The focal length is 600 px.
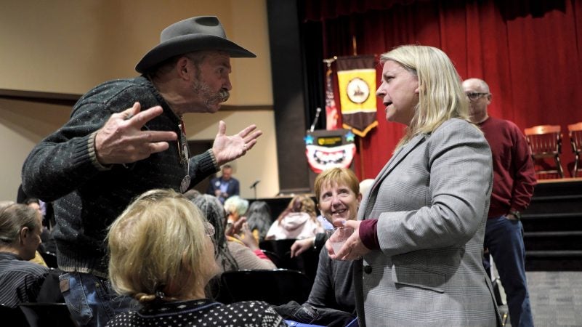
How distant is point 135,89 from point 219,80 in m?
0.29

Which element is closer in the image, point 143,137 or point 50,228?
point 143,137

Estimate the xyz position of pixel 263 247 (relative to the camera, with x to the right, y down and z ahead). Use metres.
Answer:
(-0.22, 0.68, 4.87)

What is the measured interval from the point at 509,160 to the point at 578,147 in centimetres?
737

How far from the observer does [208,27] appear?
2.02m

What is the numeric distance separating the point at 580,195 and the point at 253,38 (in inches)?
257

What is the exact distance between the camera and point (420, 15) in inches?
459

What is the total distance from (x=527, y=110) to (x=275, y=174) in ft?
15.9

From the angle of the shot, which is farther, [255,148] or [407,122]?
[255,148]

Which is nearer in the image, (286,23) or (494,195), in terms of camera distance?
(494,195)

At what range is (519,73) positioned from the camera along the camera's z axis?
36.7 feet

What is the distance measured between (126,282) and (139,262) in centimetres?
7

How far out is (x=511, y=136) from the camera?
12.6 feet

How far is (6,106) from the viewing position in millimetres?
8625

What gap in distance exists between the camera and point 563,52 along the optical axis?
426 inches

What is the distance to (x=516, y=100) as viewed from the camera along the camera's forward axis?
36.7ft

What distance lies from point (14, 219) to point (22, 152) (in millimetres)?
6534

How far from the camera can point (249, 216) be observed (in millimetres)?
7152

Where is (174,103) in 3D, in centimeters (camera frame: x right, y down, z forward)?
(-37, -19, 193)

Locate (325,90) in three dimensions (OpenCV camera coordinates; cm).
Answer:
(69, -144, 1191)

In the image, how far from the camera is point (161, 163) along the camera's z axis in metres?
1.82

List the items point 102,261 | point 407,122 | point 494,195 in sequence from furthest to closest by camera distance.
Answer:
point 494,195
point 407,122
point 102,261

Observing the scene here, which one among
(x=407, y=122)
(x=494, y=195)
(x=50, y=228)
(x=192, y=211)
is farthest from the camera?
(x=50, y=228)
